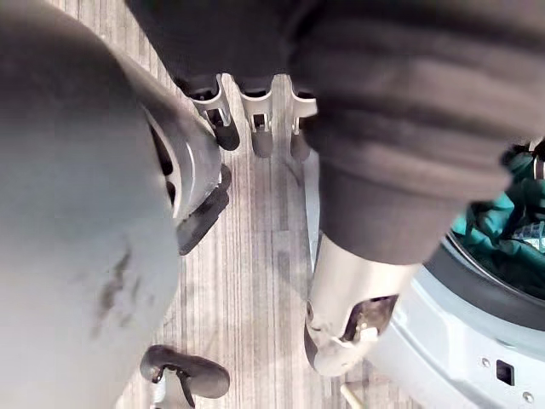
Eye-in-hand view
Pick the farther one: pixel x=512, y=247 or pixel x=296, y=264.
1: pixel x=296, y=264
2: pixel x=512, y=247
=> 1: pixel x=296, y=264
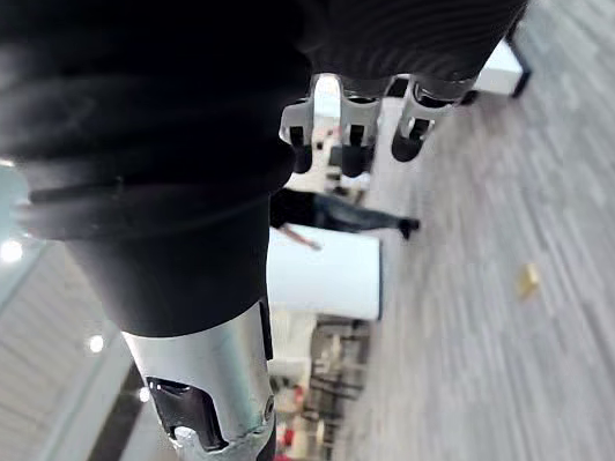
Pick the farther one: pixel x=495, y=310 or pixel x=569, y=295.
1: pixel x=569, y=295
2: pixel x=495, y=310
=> 2: pixel x=495, y=310
